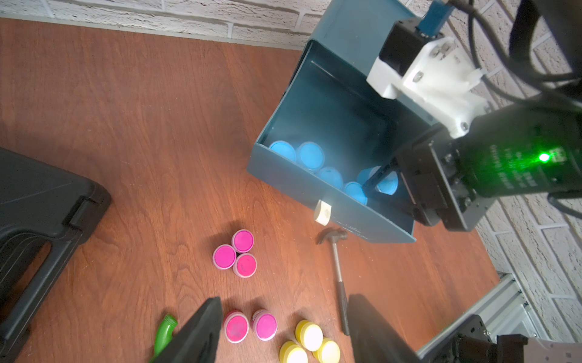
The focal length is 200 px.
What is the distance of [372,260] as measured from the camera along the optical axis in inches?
16.54

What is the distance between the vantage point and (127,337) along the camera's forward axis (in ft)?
0.856

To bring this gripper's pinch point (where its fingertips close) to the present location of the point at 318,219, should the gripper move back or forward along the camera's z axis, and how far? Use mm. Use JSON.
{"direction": "forward", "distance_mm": 134}

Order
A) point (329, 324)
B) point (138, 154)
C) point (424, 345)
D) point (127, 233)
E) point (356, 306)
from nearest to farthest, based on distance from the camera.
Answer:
1. point (356, 306)
2. point (127, 233)
3. point (138, 154)
4. point (329, 324)
5. point (424, 345)

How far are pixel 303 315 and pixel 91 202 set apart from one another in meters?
0.337

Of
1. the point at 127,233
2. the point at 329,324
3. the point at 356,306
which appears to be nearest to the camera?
the point at 356,306

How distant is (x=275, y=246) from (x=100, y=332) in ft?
0.817

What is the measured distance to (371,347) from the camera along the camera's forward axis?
7.1cm

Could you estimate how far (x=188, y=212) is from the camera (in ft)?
1.080

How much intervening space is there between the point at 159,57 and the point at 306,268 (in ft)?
1.540

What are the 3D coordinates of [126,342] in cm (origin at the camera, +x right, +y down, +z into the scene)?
(-20.4, 18.7, 25.9)

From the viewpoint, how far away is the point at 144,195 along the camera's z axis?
12.39 inches

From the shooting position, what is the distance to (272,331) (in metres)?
0.289

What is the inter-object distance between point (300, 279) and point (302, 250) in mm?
46

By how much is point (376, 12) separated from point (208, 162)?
1.102 feet

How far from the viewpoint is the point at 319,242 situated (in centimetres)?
38.8

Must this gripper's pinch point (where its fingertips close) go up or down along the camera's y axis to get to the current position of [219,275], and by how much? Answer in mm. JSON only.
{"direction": "down", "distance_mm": 80}

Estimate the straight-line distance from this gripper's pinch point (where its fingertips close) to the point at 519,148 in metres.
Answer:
0.183

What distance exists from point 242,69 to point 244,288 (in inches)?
16.48

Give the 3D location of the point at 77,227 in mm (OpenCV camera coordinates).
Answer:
(-246, 45, 239)

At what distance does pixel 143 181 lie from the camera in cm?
32.0

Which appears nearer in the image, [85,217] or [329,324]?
[85,217]

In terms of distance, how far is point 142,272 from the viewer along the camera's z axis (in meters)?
0.286

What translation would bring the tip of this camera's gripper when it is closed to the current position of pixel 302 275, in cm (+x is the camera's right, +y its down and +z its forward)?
(2.7, 9.7, 26.6)

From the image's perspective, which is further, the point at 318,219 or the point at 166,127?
the point at 166,127

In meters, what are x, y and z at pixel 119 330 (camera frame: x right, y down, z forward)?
(-0.214, 0.173, 0.261)

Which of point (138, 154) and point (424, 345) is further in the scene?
point (424, 345)
